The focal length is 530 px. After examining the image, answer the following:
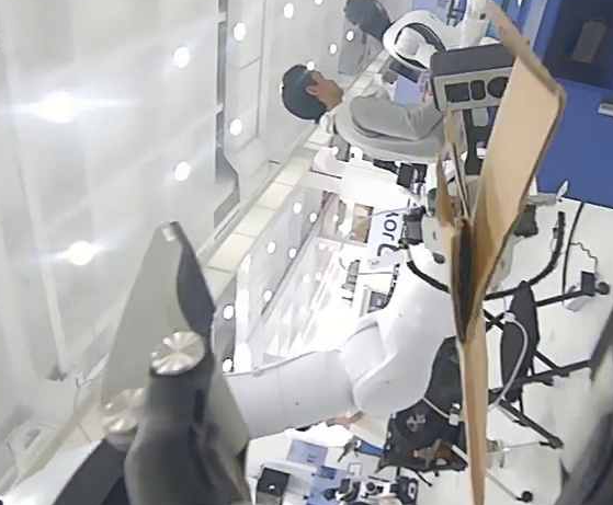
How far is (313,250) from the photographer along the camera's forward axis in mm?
7095

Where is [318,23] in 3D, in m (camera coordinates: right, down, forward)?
(0.232, -3.095, 6.882)

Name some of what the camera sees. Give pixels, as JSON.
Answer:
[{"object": "carton", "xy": [495, 220]}]

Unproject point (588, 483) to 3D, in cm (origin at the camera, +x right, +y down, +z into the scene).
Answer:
(3.7, 3.0, 6.5)

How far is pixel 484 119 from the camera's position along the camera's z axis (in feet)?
1.13

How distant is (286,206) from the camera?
6898 millimetres

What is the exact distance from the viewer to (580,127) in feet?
4.41

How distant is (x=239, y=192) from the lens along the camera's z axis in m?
7.03

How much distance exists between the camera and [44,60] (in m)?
4.21

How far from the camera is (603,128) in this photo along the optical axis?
1325mm

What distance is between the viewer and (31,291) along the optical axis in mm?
4537
